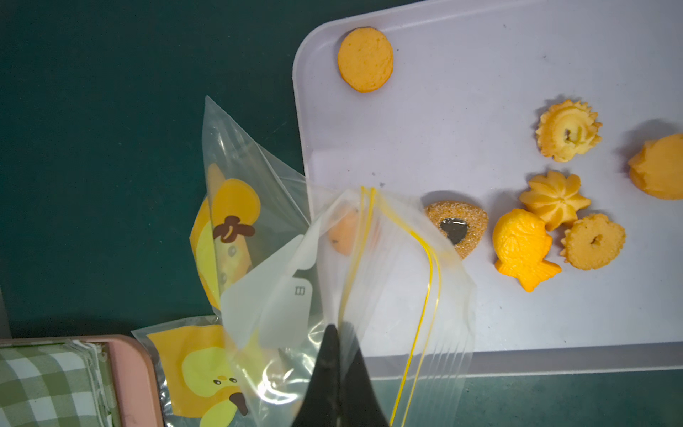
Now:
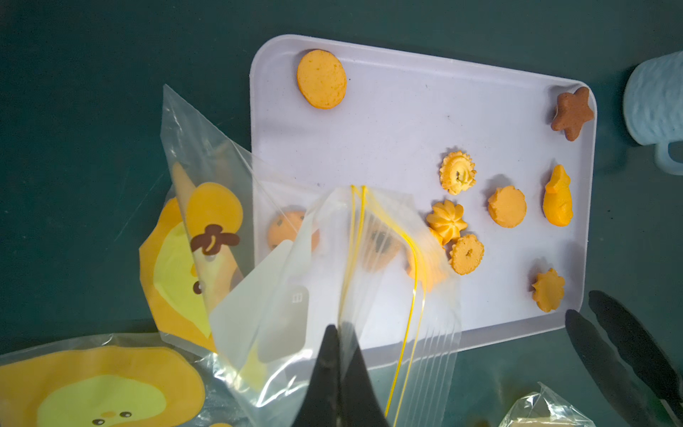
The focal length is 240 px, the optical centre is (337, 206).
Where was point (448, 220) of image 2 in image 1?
[553, 197]
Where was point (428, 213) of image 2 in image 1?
[521, 191]
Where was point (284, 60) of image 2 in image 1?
[325, 51]
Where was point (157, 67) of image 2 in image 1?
[222, 93]
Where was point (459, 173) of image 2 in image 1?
[570, 131]
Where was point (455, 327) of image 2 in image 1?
[579, 340]
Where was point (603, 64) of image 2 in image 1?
out of view
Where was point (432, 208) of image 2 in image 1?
[528, 184]
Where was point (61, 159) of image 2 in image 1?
[172, 182]
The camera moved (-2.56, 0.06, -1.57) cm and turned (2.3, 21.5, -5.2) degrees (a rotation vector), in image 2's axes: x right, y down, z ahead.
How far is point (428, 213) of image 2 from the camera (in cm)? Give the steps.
Match in image 1: (521, 191)
Lens distortion: small
With the camera's turn undone = (521, 191) rotated by (-2.3, -21.5, 5.2) degrees = (406, 213)
Parallax in x = 406 − 428 = -22 px
Pixels from centre = 406 − 337 = 69 px
Depth = (focal length × move right − pixels from centre × move ahead) ÷ parallax = (240 × (-2.56) − 69 × (-1.57)) ÷ (-22) = (-614.4 − (-108.33)) ÷ (-22) = -506.07 ÷ (-22) = 23.0 cm
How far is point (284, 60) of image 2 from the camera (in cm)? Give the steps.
Match in image 1: (325, 51)
Lens distortion: small, but non-square pixels can throw off triangulation
Depth ≈ 19.0 cm
